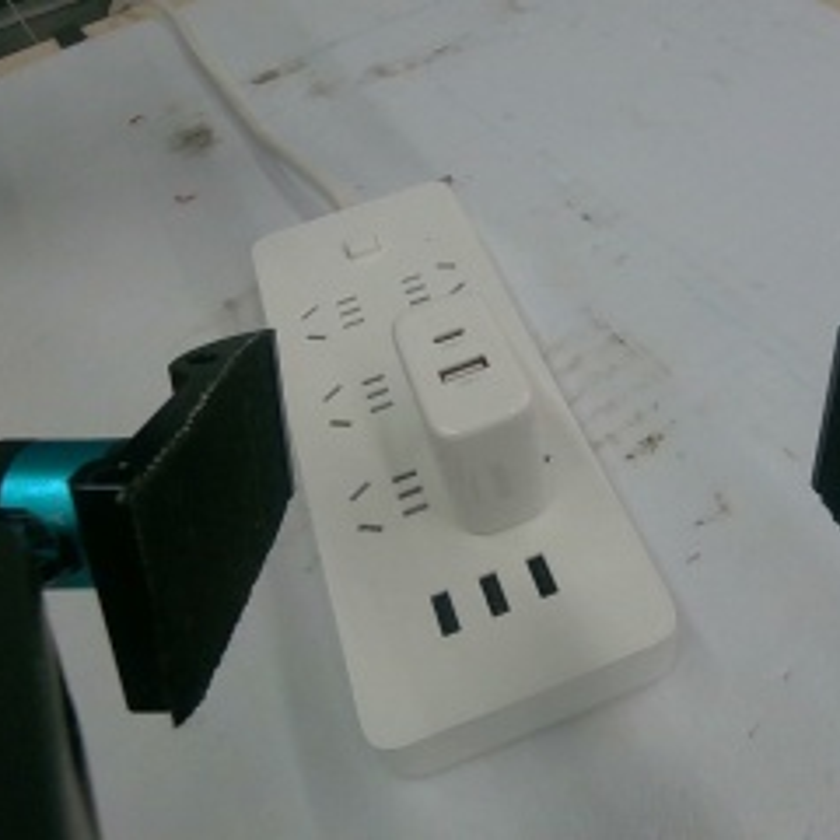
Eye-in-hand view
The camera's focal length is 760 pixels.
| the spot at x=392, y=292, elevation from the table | 0.029 metres. |
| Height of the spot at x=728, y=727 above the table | 0.000 metres. |
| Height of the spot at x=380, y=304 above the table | 0.029 metres. |
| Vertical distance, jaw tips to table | 0.127 metres. |
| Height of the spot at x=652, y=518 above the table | 0.000 metres. |
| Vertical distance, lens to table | 0.221 metres. |
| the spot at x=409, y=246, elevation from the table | 0.030 metres. |
